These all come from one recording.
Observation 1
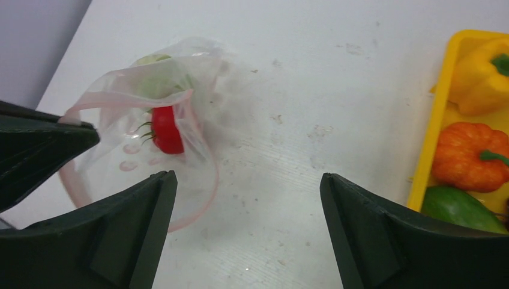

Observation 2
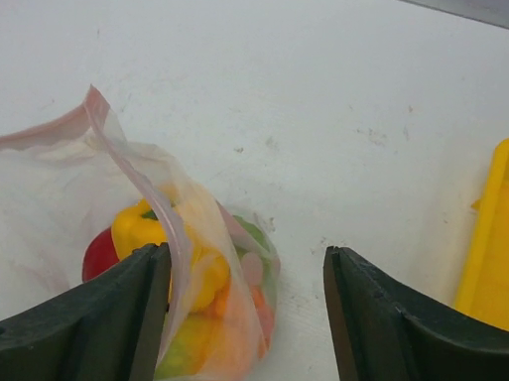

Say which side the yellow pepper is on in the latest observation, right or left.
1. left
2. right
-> 1. left
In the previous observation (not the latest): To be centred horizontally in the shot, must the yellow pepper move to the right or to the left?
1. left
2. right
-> 1. left
